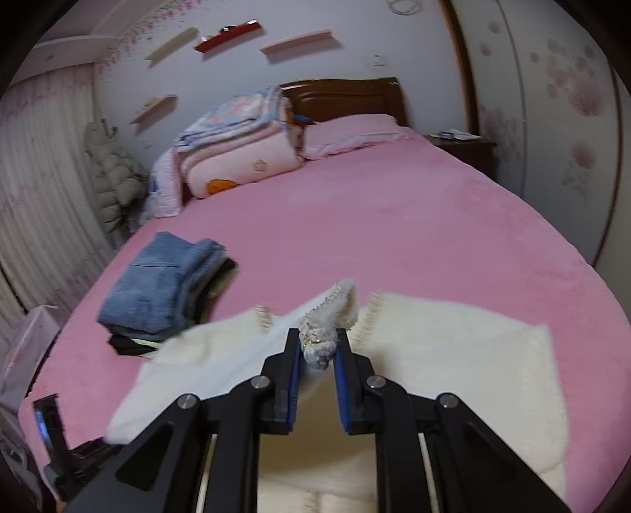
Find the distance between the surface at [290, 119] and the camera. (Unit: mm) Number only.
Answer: 1202
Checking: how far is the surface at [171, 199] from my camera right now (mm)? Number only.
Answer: 1132
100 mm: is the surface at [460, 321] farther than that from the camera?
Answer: yes
